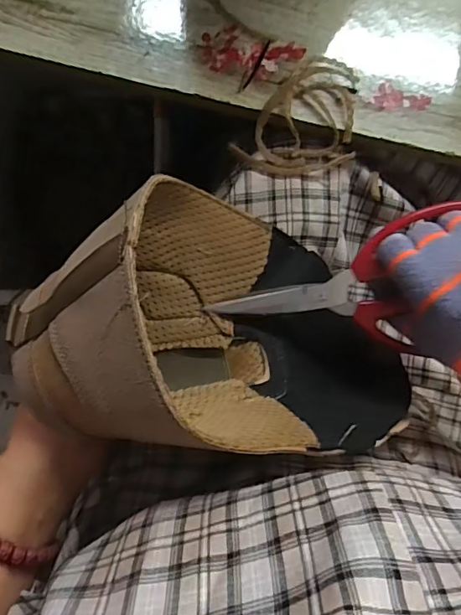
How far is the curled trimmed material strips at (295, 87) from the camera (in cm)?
34.8
